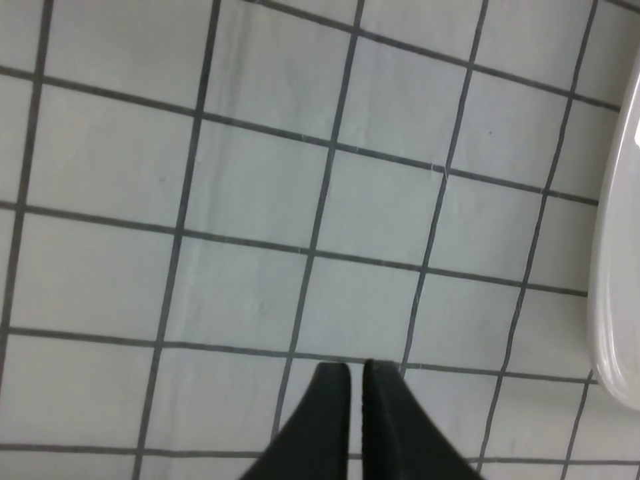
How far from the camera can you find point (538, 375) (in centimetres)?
26.6

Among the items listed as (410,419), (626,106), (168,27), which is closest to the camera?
(410,419)

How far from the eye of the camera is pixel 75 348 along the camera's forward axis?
0.21 m

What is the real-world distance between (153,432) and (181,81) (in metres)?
0.12

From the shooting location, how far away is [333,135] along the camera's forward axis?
0.22 meters

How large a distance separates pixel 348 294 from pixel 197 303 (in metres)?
0.06

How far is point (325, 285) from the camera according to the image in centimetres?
23.1

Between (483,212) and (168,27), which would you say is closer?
(168,27)

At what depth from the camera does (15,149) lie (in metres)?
0.19

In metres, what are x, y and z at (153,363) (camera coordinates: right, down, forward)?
(-0.059, 0.044, 0.215)

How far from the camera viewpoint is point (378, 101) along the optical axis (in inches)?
8.94

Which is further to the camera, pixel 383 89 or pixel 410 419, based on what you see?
pixel 383 89

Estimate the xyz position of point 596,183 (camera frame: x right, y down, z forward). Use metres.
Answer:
(0.121, -0.025, 0.262)

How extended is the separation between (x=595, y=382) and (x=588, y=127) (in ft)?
0.38

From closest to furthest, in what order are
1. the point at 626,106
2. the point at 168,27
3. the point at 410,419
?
the point at 410,419 → the point at 168,27 → the point at 626,106

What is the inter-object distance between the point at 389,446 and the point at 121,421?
0.16 m

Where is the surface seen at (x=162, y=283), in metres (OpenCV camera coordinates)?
(-0.055, 0.015, 0.212)

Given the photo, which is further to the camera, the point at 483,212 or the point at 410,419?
the point at 483,212

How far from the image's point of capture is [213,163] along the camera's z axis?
8.35 inches

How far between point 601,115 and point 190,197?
174mm

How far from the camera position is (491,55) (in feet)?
0.78

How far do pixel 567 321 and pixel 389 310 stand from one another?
88mm

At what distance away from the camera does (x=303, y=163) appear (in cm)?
22.2
